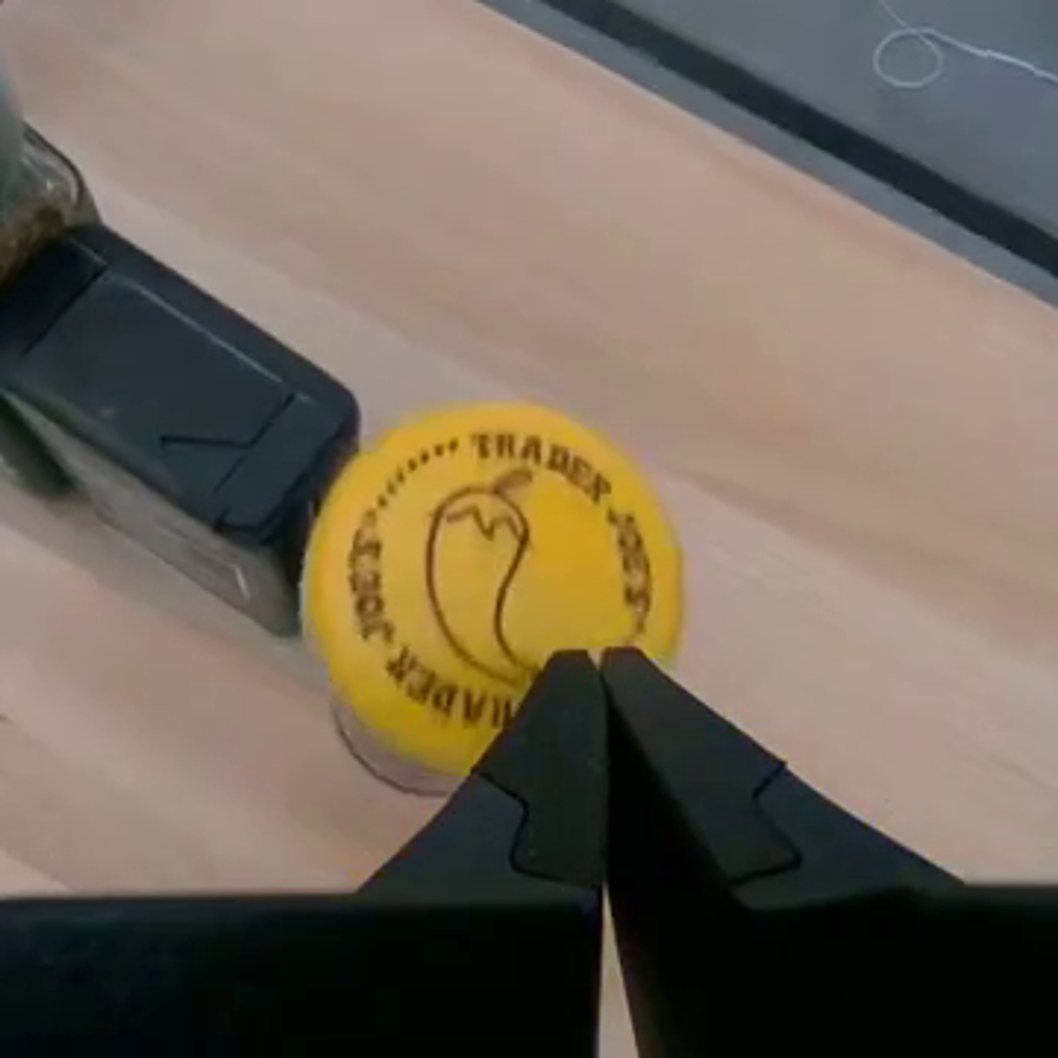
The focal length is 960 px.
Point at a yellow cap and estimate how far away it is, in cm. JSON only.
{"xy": [495, 553], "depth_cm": 11.9}
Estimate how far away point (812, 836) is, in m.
0.065
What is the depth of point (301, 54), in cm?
26.8
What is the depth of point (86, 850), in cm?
33.4
